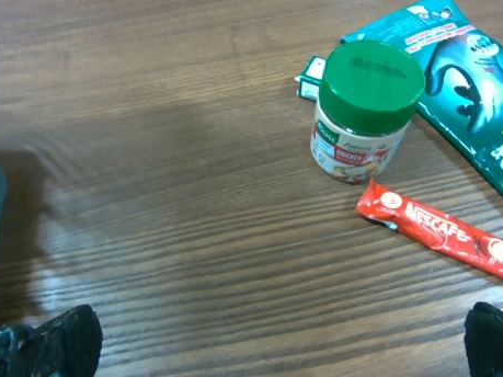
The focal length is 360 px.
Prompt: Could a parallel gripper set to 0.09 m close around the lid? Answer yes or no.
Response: yes

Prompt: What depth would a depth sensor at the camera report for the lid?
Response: approx. 0.223 m

